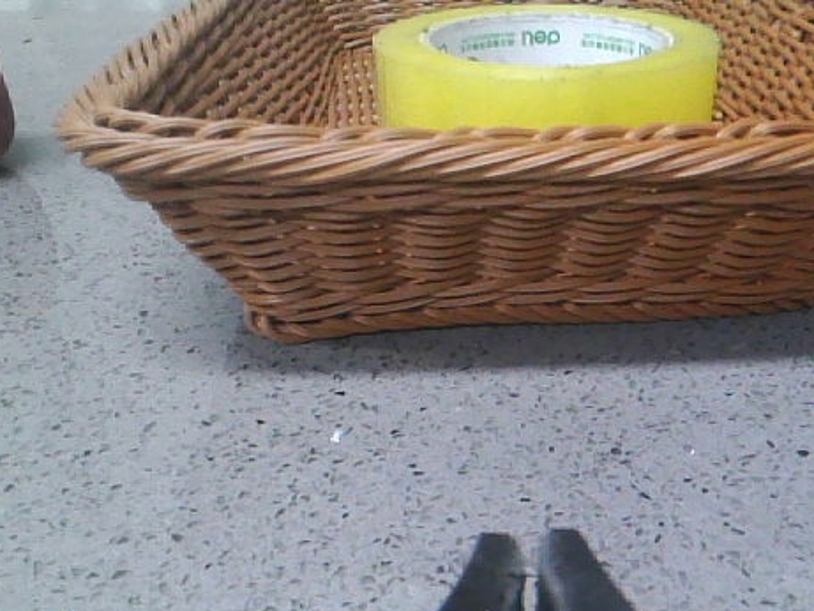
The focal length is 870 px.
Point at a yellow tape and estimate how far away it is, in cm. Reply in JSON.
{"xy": [544, 73], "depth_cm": 23.9}
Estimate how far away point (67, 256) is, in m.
0.294
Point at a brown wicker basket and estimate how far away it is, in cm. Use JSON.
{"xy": [544, 196], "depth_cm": 20.4}
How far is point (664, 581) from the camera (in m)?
0.177
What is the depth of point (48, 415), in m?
0.221
